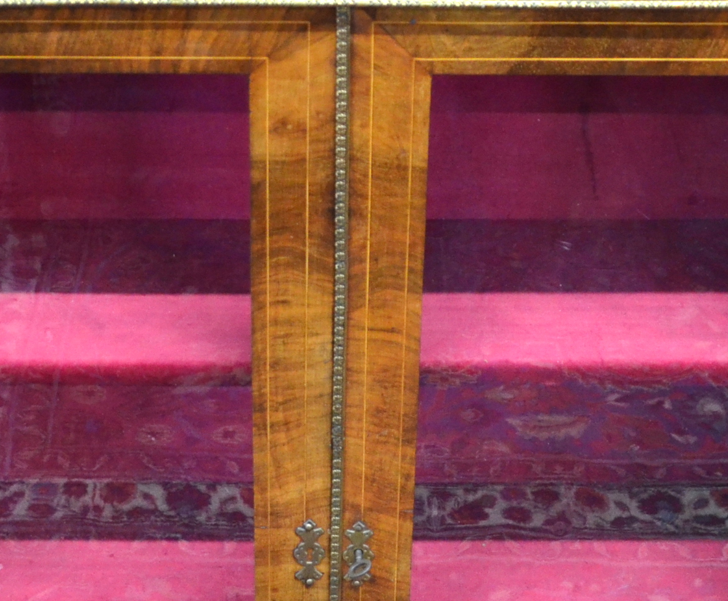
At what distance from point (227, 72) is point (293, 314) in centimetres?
24

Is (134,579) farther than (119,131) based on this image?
Yes

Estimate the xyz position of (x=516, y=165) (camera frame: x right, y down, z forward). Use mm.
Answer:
(137, -120, 1516)

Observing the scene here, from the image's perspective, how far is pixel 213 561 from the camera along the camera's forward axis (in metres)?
1.71

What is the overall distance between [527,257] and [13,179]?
476 millimetres

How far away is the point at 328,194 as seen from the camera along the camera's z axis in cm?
149

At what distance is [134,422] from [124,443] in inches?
1.1

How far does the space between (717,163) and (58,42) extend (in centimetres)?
59

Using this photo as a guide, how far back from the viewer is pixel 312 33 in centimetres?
142

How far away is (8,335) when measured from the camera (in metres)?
1.61

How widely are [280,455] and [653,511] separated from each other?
402 millimetres

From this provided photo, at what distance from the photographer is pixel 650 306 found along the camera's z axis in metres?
1.62

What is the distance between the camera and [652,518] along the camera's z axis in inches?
68.4

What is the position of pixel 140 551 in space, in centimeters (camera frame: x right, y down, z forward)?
(-23, 26, 174)

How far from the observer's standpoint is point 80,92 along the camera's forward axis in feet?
4.82

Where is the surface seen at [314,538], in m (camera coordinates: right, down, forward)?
(-0.05, 0.23, 1.65)

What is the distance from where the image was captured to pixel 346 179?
148cm

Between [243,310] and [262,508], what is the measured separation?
0.70 feet

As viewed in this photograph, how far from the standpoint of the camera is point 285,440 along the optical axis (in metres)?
1.61
